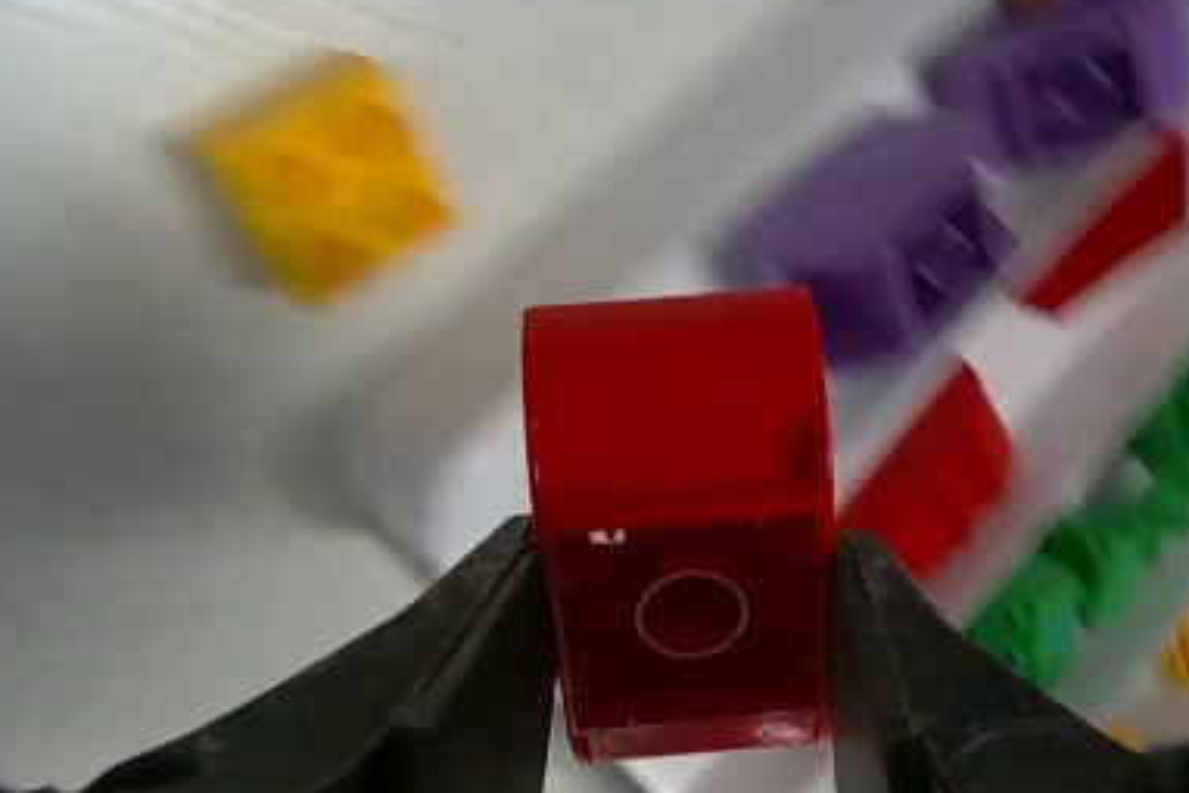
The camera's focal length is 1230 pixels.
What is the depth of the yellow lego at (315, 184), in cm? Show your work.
Physical span ≈ 3.1 cm
Opposite edges: (243, 228), (409, 129)
Apparent span = √((409 - 243)² + (228 - 129)²) = 193 px
Distance = focal length × physical span / apparent span = 1230 × 3.1 / 193 = 19.8 cm
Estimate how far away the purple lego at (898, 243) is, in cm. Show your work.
Physical span ≈ 4.6 cm
Opposite edges: (819, 160), (958, 307)
Apparent span = √((958 - 819)² + (307 - 160)²) = 202 px
Distance = focal length × physical span / apparent span = 1230 × 4.6 / 202 = 28.0 cm
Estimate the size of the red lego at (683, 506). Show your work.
Physical span ≈ 5.5 cm
Opposite edges: (668, 301), (701, 750)
Apparent span = √((701 - 668)² + (750 - 301)²) = 450 px
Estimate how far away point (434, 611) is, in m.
0.11
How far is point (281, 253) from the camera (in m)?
0.20
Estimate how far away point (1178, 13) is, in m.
0.29
